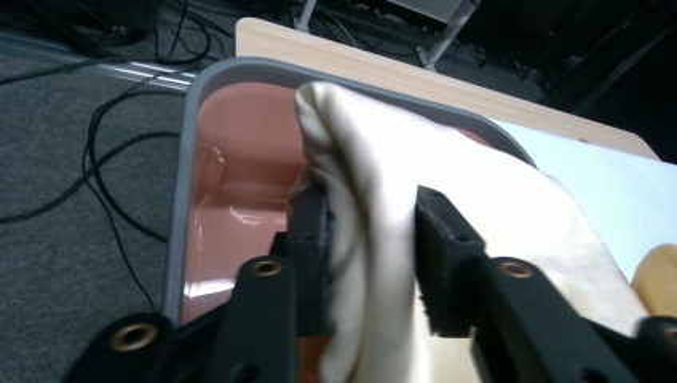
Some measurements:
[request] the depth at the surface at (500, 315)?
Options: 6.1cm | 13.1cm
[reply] 6.1cm
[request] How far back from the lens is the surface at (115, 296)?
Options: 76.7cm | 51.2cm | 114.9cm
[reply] 76.7cm
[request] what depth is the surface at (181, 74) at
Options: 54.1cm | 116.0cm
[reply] 116.0cm
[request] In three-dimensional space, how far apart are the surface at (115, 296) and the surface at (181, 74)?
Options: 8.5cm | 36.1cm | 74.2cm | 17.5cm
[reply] 74.2cm
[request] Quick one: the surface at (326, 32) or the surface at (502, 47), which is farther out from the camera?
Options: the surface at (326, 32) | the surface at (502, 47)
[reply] the surface at (502, 47)
